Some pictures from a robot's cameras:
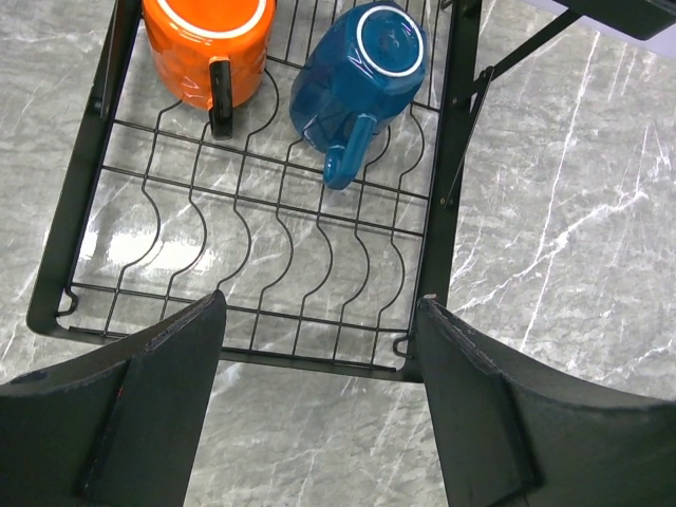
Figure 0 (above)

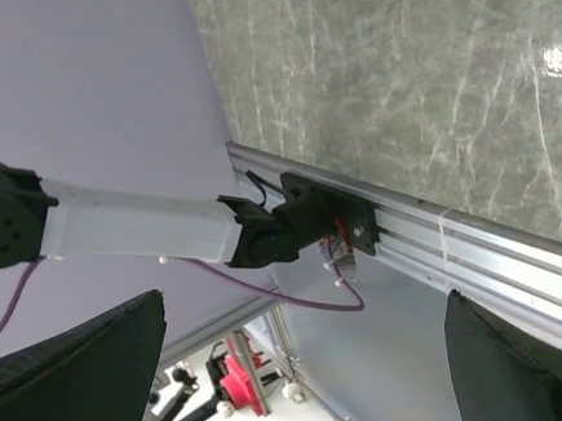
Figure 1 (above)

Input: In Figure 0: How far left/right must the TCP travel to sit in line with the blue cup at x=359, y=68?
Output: Right by 0.7 inches.
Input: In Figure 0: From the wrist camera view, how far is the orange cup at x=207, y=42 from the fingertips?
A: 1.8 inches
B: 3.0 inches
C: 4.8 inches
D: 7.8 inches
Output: D: 7.8 inches
